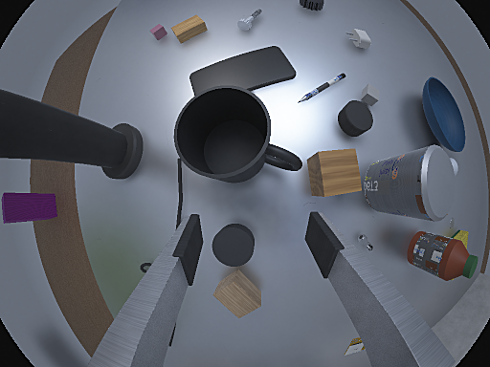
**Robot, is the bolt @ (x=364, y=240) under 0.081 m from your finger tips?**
no

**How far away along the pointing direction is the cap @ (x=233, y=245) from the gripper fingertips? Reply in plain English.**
Ignoring sideways offset, the cap @ (x=233, y=245) is ahead of the fingertips along the gripper's pointing direction by 0.056 m.

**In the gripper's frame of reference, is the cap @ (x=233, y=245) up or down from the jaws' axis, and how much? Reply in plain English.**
On the wrist cam picture, the cap @ (x=233, y=245) is away from where the fingers aim, vertically, by 0.061 m down.

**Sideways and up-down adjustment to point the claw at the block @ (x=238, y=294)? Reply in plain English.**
You point straight at the block @ (x=238, y=294) after moving 0.014 m left and 0.113 m down.

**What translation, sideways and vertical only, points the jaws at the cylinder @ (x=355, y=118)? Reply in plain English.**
Relative to where the gripper currently aims, the cylinder @ (x=355, y=118) lies 0.134 m right and 0.083 m up.

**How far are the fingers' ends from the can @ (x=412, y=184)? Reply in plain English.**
Straight-line range from the fingertips to the can @ (x=412, y=184): 0.147 m.

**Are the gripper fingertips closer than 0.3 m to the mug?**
yes

